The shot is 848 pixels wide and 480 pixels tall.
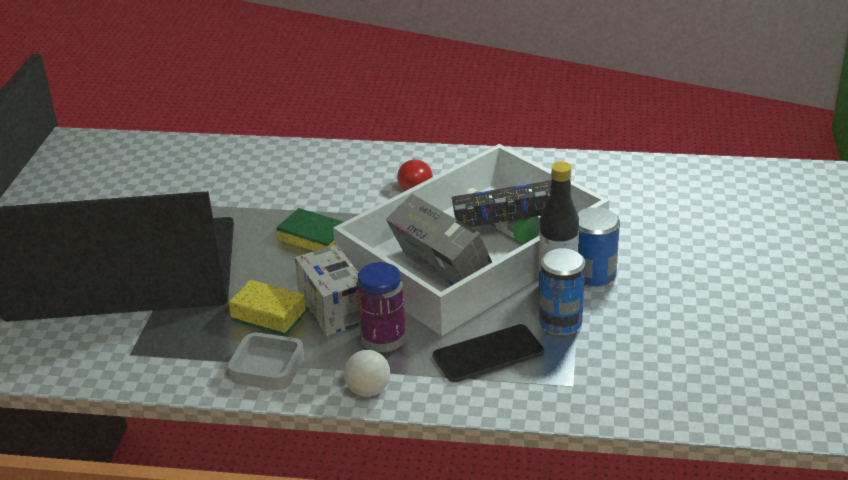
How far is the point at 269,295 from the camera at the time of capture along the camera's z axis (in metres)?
1.937

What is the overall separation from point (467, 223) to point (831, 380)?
62.4 centimetres

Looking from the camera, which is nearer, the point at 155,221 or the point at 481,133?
the point at 155,221

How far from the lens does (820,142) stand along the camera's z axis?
394.5 centimetres

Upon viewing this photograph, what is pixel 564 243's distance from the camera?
190.0 centimetres

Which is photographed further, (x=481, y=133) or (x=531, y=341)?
(x=481, y=133)

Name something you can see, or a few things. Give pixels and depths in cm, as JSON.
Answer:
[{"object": "tray", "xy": [266, 361], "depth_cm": 186.1}]

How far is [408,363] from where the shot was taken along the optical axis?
1850mm

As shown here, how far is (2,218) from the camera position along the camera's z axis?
182.8 centimetres

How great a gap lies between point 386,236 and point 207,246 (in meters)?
0.339

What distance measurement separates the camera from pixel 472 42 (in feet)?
15.140

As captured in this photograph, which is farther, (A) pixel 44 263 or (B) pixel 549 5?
(B) pixel 549 5

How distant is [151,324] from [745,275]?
952 mm

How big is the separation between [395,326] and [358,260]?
194 millimetres

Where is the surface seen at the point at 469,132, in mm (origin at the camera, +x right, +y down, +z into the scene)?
(149, -353, 4072)

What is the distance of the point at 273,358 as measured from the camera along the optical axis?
1.866 m

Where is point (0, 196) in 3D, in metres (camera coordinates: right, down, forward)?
(-0.777, -0.080, 2.273)

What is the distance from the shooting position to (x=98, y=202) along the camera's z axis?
1825 millimetres
